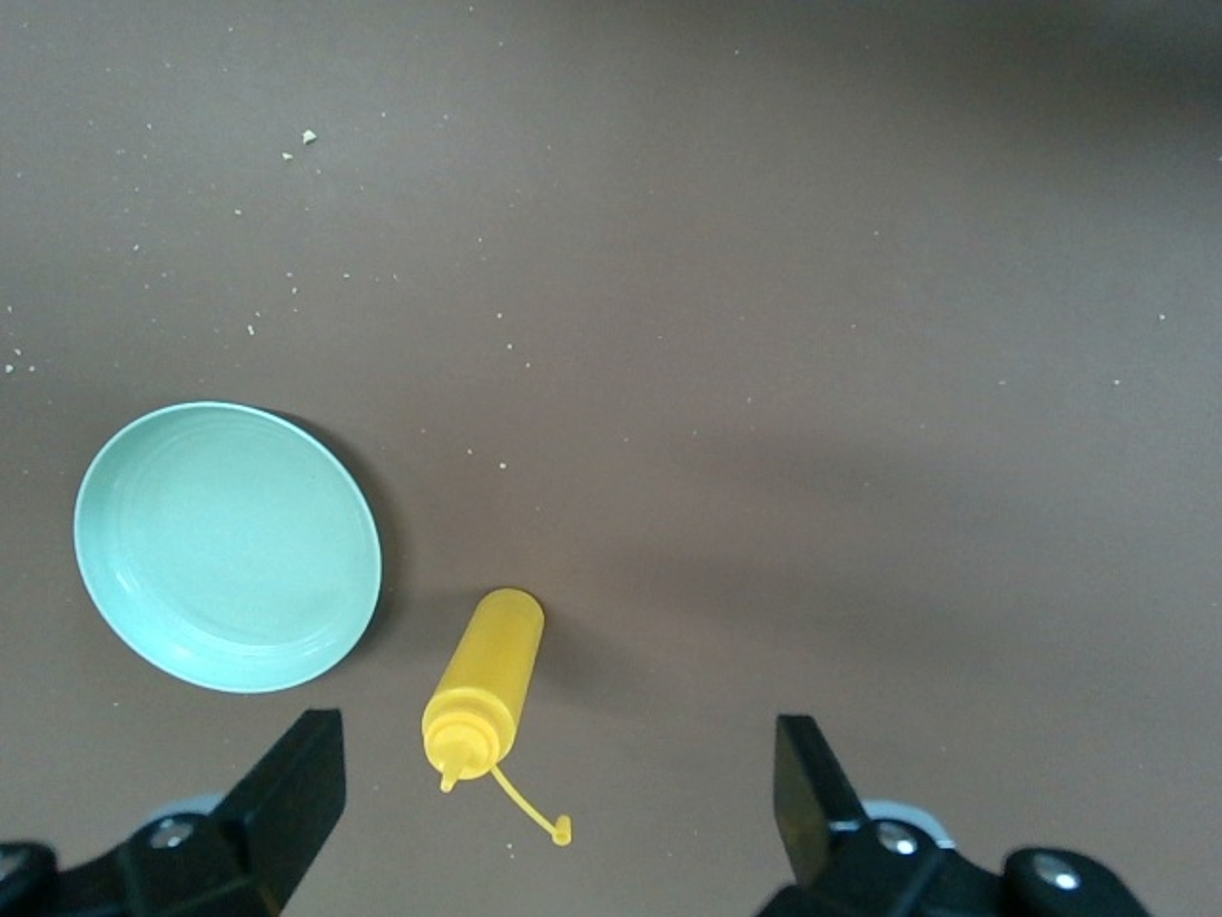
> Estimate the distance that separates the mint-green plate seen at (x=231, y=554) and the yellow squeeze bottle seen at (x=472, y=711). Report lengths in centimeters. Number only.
24
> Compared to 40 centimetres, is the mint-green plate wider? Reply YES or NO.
NO
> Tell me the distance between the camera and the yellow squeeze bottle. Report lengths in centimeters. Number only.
36
